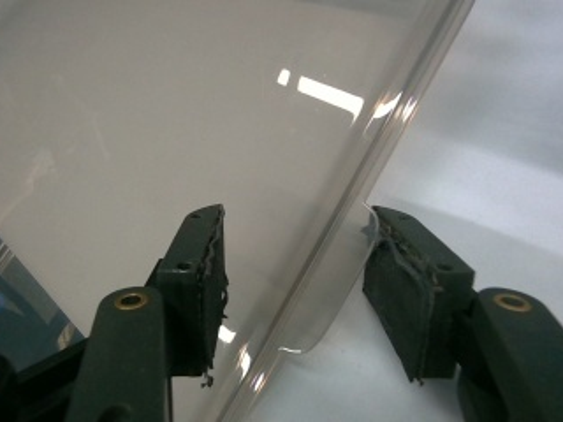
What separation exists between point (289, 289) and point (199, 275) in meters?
0.051

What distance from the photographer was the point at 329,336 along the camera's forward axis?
10.8 centimetres

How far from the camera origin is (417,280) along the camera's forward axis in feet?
0.242

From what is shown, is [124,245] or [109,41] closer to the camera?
[124,245]

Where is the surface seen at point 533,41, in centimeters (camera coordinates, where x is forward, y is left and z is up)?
(12.2, -7.8, 5.3)

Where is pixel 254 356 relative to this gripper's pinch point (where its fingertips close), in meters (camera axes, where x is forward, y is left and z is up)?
(0.000, 0.011, -0.036)

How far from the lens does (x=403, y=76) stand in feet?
0.432

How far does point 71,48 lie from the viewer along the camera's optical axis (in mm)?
216

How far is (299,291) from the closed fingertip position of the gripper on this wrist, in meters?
0.018

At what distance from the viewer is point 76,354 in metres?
0.064

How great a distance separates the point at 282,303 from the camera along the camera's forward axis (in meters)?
0.116

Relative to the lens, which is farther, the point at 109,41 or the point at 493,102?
the point at 109,41

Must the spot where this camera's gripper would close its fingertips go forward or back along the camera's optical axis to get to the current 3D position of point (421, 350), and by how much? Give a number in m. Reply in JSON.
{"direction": "back", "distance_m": 0.039}

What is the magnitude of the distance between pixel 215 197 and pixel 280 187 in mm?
23

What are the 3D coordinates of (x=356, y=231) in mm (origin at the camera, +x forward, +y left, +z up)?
(107, -21, -6)

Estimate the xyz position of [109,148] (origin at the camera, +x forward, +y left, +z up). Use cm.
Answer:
(17.1, 7.9, 2.9)

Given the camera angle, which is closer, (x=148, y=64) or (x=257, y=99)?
(x=257, y=99)

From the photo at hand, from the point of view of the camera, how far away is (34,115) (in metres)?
0.203

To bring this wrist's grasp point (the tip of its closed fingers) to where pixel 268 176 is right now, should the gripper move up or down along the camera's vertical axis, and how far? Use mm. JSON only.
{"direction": "up", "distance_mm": 19}

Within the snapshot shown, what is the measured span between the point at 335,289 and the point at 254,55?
0.349ft

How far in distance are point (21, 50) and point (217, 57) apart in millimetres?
159

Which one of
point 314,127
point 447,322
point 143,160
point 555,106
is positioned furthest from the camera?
point 143,160

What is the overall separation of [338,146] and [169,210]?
6.8cm

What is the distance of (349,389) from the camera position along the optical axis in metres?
0.101

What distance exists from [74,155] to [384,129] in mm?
142

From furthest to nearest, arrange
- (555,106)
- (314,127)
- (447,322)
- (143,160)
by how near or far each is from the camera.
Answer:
1. (143,160)
2. (314,127)
3. (555,106)
4. (447,322)

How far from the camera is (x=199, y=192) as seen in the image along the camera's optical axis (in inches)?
5.57
